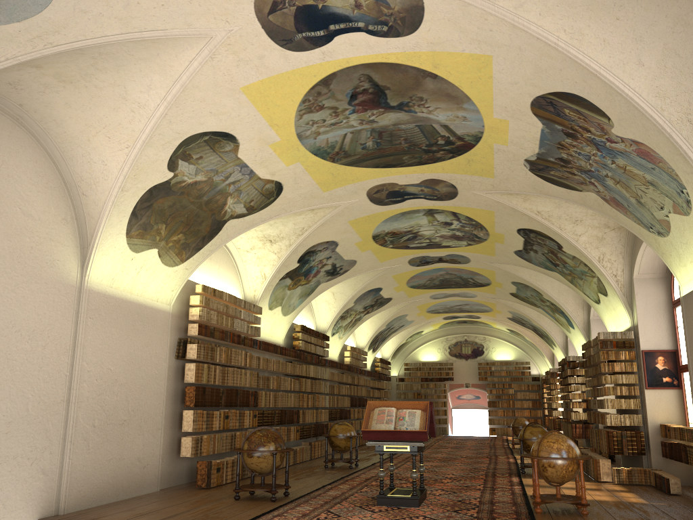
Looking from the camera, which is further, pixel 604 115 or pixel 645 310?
pixel 645 310

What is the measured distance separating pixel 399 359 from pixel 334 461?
24746 mm

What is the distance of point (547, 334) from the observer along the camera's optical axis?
3173cm

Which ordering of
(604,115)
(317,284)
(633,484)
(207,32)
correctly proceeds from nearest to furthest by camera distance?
(207,32), (604,115), (633,484), (317,284)

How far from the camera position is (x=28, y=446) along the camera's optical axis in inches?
390

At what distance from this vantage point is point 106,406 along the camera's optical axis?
464 inches

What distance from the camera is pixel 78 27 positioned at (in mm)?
7948

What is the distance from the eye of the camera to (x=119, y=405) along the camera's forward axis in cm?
1217

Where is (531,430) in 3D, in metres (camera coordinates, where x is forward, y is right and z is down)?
(17.35, 5.35, 4.60)

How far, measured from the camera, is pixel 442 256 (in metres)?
23.0

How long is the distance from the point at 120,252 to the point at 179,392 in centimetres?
430

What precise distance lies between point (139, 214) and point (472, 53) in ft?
22.7

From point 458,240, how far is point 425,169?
654 centimetres

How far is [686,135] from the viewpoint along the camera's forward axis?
874cm

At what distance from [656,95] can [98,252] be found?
984 cm

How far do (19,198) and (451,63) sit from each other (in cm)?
748

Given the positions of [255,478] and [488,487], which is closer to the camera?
[488,487]

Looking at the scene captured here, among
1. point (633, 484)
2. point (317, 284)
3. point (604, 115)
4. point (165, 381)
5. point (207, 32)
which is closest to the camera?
point (207, 32)

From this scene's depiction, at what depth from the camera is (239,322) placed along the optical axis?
1679 centimetres

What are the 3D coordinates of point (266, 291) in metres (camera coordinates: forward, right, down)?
(18.78, -2.51, 0.61)

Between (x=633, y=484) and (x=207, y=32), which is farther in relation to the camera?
(x=633, y=484)

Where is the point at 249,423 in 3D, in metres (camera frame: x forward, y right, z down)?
(17.09, -2.77, 4.31)

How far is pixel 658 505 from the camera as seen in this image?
463 inches
